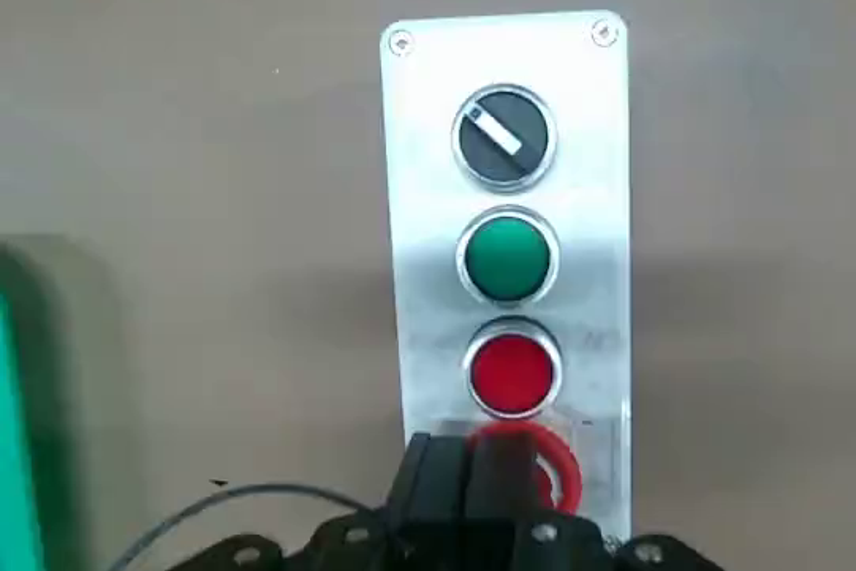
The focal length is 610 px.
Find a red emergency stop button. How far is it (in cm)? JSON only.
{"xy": [513, 369], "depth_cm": 17.5}
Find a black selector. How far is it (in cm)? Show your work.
Position in the image: (503, 136)
Endpoints: (503, 90), (503, 185)
Apparent span = 185 - 90 = 95 px
Real span: about 2.5 cm
Depth = focal length * real span / apparent span = 610 * 2.5 / 95 = 16.1 cm
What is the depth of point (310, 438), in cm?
26.5
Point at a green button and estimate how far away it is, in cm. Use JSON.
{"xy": [508, 253], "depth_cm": 17.3}
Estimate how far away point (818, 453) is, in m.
0.254
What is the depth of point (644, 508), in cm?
26.1
